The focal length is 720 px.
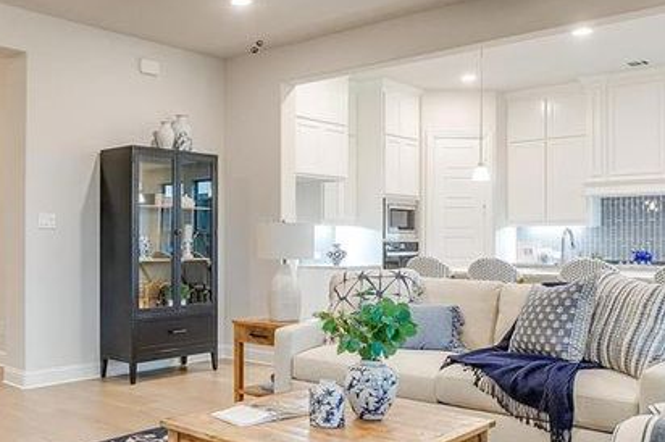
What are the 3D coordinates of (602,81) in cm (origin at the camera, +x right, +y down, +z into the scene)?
(270, -143, 796)

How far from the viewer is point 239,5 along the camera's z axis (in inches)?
198

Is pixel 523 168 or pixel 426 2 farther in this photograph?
pixel 523 168

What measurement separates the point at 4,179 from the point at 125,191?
128cm

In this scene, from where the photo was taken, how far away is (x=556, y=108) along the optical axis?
8.30 meters

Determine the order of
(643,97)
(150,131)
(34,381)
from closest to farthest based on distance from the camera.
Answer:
1. (34,381)
2. (150,131)
3. (643,97)

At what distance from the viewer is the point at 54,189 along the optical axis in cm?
511

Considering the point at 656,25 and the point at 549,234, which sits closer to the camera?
the point at 656,25

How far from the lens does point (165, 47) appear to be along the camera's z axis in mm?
6002

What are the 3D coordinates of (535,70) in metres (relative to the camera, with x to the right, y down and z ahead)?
(1.96, -1.50, 7.63)

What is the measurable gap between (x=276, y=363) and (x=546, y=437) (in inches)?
59.8

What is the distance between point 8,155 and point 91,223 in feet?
2.65

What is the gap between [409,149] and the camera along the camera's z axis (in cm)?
807

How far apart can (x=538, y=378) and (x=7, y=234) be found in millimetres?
3774

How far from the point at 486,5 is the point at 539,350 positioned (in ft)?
8.22

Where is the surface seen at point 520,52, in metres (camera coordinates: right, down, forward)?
(1.65, -1.53, 6.91)

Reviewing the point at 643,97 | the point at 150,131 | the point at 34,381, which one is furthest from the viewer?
the point at 643,97

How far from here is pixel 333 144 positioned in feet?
23.0

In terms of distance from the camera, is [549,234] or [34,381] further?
[549,234]

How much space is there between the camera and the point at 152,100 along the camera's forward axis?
19.3 ft

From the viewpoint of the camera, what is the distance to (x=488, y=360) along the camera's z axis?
366 centimetres

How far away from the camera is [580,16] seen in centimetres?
470

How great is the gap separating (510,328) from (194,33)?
3.34 metres
